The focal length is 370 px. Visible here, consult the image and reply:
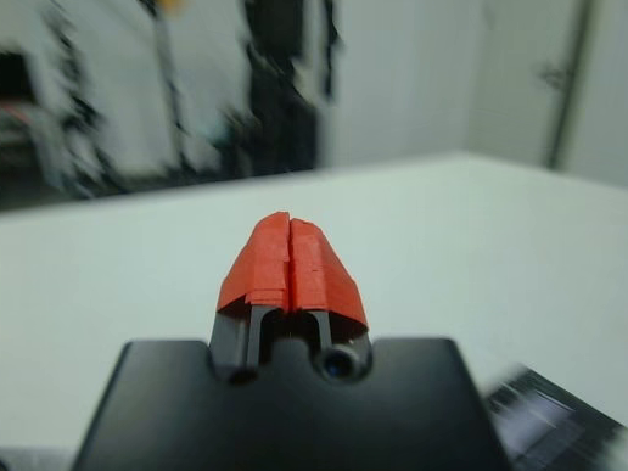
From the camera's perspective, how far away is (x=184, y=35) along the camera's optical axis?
2414 mm

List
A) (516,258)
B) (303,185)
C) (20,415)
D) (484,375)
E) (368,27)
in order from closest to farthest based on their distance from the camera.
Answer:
(20,415) < (484,375) < (516,258) < (303,185) < (368,27)

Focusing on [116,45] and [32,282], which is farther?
[116,45]

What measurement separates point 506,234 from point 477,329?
0.228 m

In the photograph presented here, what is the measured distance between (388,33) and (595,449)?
249.5cm

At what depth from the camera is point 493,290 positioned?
1.126 feet

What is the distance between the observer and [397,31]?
7.525 feet

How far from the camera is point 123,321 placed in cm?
28.0

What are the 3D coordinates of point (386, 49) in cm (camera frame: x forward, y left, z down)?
(231.3, -43.2, -111.7)

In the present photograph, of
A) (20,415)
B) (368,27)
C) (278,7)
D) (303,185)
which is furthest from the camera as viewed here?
(368,27)

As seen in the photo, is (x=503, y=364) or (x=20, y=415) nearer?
(x=20, y=415)

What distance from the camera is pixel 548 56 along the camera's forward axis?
6.919 feet

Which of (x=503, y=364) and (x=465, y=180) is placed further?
(x=465, y=180)

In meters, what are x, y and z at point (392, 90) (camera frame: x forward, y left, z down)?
(2.422, -0.493, -0.914)

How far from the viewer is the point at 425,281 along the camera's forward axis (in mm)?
356

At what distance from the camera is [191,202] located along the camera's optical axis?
0.577 m

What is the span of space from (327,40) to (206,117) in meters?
1.346

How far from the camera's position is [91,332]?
0.874 feet

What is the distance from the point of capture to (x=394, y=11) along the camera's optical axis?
7.378 feet

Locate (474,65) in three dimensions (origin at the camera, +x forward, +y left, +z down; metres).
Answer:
(2.524, -1.036, -1.104)

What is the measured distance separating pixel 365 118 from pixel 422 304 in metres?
2.275

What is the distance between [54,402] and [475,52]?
287.6 centimetres

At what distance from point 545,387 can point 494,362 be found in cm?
5.1
